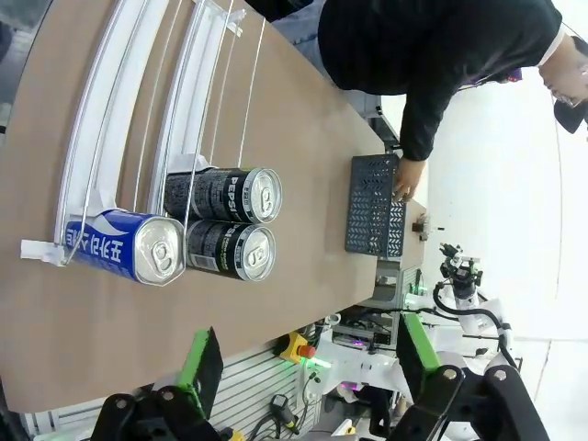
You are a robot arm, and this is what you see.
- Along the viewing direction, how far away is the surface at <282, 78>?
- Looks like 0.591 m.
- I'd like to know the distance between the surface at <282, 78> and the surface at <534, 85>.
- The distance is about 5.157 m.
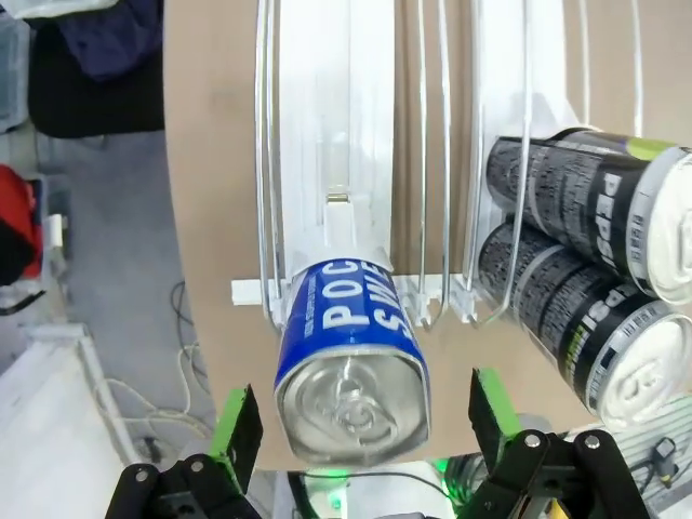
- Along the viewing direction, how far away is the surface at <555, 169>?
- Looks like 0.148 m.
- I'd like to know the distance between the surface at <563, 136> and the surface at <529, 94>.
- The distance is about 0.073 m.
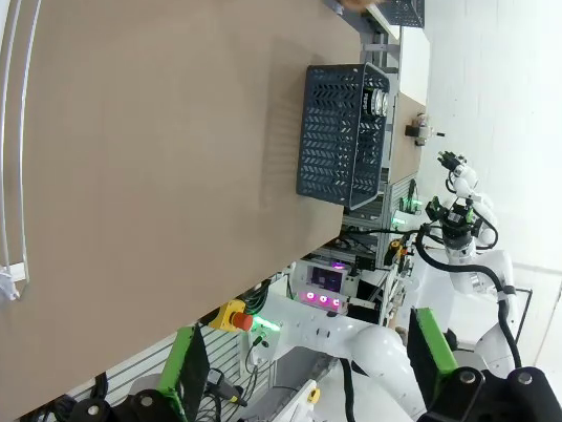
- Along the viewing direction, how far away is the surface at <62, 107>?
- Looks like 0.324 m.
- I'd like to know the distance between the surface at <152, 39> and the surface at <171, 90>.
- The distance is about 0.072 m.
